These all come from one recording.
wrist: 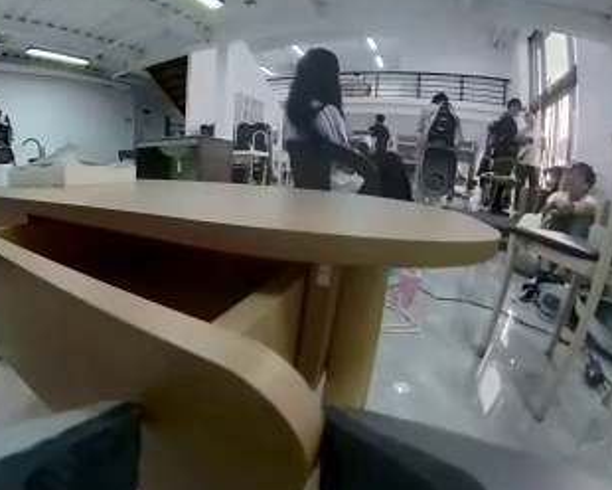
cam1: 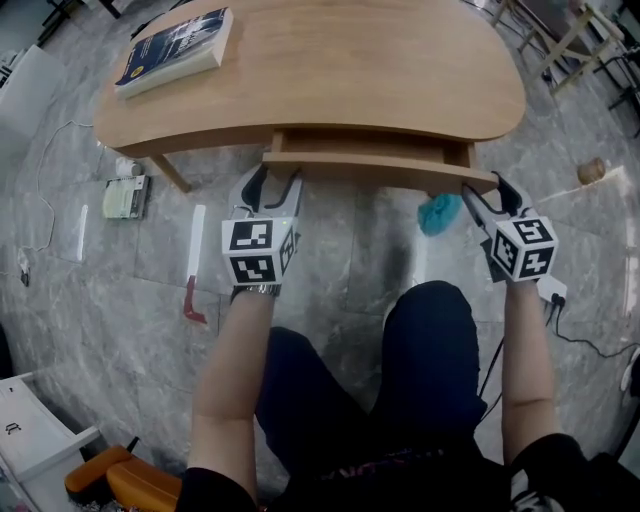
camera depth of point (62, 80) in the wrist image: 4.09 m
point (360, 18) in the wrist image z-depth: 3.61 m
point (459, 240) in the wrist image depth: 0.18 m
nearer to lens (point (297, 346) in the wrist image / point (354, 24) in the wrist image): point (297, 346) in the wrist image
